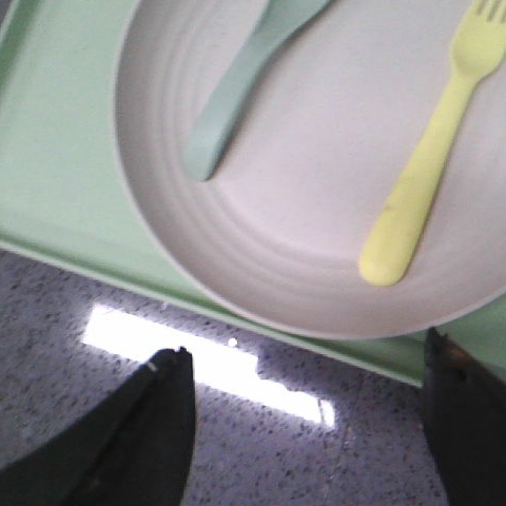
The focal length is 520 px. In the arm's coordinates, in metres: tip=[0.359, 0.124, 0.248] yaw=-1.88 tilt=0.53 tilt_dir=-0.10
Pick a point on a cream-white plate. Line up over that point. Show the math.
Cream-white plate: pixel (269, 236)
Where the gripper would land: (339, 350)
Error right in the image ~ -0.034 m
Error up in the image ~ 0.056 m
Image right, in the arm's axes = (cos(yaw), sin(yaw)) = (cos(-1.88), sin(-1.88)) = (-0.304, -0.953)
Image up, in the arm's axes = (-sin(yaw), cos(yaw)) = (0.953, -0.304)
Move = error right * image right + error up * image up = -0.034 * (-0.304, -0.953) + 0.056 * (0.953, -0.304) = (0.064, 0.015) m
New position = tip + move = (0.359, 0.124) + (0.064, 0.015) = (0.423, 0.139) m
Distance to move = sqrt(0.064**2 + 0.015**2) = 0.066 m
Lined up already (within 0.02 m)? 0.066 >= 0.02, so no
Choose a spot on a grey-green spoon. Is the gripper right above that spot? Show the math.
Grey-green spoon: pixel (273, 36)
Where the gripper would land: (339, 350)
Error right in the image ~ -0.028 m
Error up in the image ~ 0.157 m
Image right, in the arm's axes = (cos(yaw), sin(yaw)) = (cos(-1.88), sin(-1.88)) = (-0.304, -0.953)
Image up, in the arm's axes = (-sin(yaw), cos(yaw)) = (0.953, -0.304)
Move = error right * image right + error up * image up = -0.028 * (-0.304, -0.953) + 0.157 * (0.953, -0.304) = (0.158, -0.021) m
New position = tip + move = (0.359, 0.124) + (0.158, -0.021) = (0.517, 0.103) m
Distance to move = sqrt(0.158**2 + (-0.021)**2) = 0.159 m
Lined up (within 0.02 m)? 0.159 >= 0.02, so no
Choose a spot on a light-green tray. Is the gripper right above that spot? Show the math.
Light-green tray: pixel (43, 197)
Where the gripper would land: (339, 350)
Error right in the image ~ -0.152 m
Error up in the image ~ 0.082 m
Image right, in the arm's axes = (cos(yaw), sin(yaw)) = (cos(-1.88), sin(-1.88)) = (-0.304, -0.953)
Image up, in the arm's axes = (-sin(yaw), cos(yaw)) = (0.953, -0.304)
Move = error right * image right + error up * image up = -0.152 * (-0.304, -0.953) + 0.082 * (0.953, -0.304) = (0.124, 0.120) m
New position = tip + move = (0.359, 0.124) + (0.124, 0.120) = (0.483, 0.244) m
Distance to move = sqrt(0.124**2 + 0.120**2) = 0.173 m
Lined up (within 0.02 m)? 0.173 >= 0.02, so no
